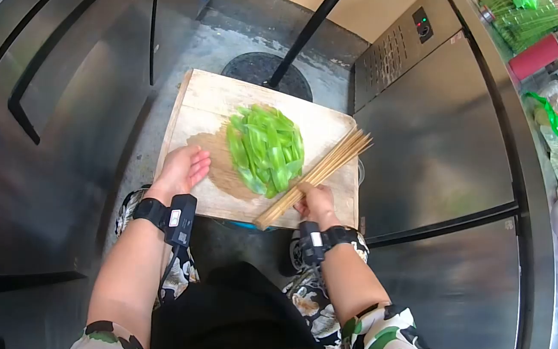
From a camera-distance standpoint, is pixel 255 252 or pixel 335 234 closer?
pixel 335 234

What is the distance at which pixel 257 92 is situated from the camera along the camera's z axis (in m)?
0.641

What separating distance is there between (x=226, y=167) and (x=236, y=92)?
0.630 feet

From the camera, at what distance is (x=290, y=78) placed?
1.146 metres

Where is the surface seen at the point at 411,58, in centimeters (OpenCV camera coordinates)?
(48.9, -44.0, 83.2)

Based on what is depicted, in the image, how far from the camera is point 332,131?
703mm

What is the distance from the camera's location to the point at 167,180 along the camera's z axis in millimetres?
371

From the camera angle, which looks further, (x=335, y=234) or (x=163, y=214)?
(x=335, y=234)

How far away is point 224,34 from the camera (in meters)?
1.123

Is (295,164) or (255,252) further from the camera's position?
(255,252)

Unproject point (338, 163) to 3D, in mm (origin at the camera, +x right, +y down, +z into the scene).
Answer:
(145, -27, 631)

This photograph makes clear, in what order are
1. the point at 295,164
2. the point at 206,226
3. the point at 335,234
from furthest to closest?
the point at 206,226
the point at 295,164
the point at 335,234

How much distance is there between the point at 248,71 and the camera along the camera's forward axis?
105.0cm

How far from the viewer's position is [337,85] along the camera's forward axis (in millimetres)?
1357

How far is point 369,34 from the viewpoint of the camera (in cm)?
112.7

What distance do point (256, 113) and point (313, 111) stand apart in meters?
0.182

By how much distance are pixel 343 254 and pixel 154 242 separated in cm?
28.0

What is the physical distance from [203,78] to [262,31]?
77.0cm

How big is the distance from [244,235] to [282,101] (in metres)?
0.463

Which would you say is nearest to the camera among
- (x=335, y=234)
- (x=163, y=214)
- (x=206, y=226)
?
(x=163, y=214)

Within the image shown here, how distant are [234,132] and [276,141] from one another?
0.097m

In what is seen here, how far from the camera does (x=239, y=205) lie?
1.777 feet

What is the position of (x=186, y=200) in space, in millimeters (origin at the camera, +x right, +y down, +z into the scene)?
(-123, 34, 332)
